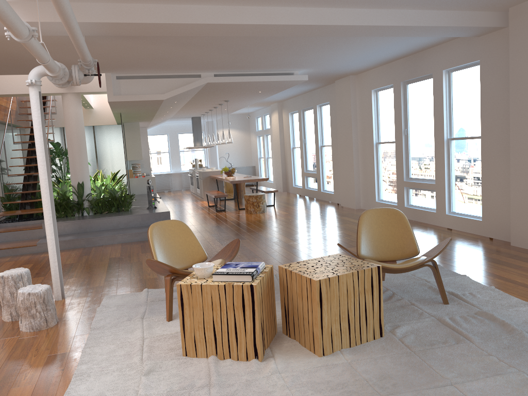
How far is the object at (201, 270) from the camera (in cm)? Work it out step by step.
Opposite edges: (192, 268), (213, 268)
Physical span ≈ 14.4 cm
Span in pixels = 213 - 192 = 21 px
Focal length ≈ 460 px
Depth = focal length * physical span / span in pixels = 460 * 14.4 / 21 = 315.4 cm
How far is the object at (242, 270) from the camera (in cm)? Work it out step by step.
Opposite edges: (214, 271), (261, 271)
Physical span ≈ 32.3 cm
Span in pixels = 261 - 214 = 47 px
Depth = focal length * physical span / span in pixels = 460 * 32.3 / 47 = 316.1 cm
